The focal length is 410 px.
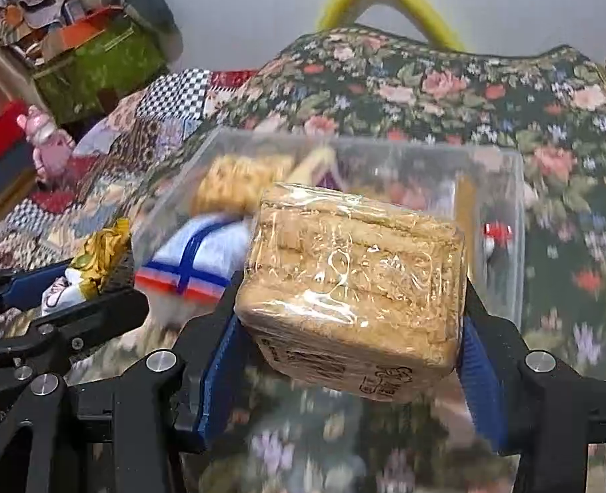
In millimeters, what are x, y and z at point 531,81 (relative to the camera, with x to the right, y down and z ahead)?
(305, -215, 459)

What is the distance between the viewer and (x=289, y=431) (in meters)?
0.24

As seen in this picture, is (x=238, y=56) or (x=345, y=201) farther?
(x=238, y=56)

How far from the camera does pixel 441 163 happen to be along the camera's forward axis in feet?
0.92

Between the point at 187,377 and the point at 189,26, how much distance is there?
1784 mm

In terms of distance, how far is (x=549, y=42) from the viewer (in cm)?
110.3

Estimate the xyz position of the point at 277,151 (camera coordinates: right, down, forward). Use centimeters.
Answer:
(-2.2, -7.8, 33.4)

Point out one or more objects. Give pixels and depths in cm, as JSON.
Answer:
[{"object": "cracker pack", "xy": [353, 281], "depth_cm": 9.6}]

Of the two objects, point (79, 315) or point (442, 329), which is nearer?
point (442, 329)

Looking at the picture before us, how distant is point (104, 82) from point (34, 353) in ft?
5.21

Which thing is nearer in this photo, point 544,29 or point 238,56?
point 544,29

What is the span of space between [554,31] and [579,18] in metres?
0.11

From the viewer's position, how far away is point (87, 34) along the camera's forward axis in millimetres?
1272

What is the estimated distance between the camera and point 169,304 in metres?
0.27

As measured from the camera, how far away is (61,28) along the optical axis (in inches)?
46.89

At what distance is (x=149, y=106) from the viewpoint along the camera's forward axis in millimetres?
1008

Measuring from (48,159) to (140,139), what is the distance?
28.1 cm

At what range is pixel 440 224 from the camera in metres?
0.10
